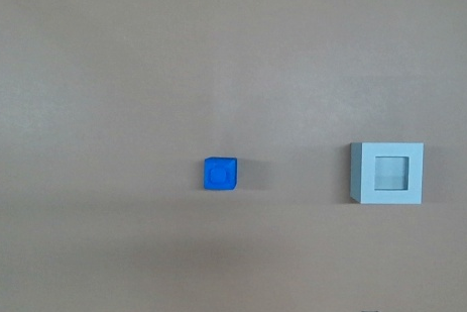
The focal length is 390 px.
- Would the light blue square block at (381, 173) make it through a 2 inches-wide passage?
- No
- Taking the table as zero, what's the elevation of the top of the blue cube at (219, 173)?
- 2.9 inches
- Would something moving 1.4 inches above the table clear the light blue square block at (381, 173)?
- No
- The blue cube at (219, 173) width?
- 1.9 inches
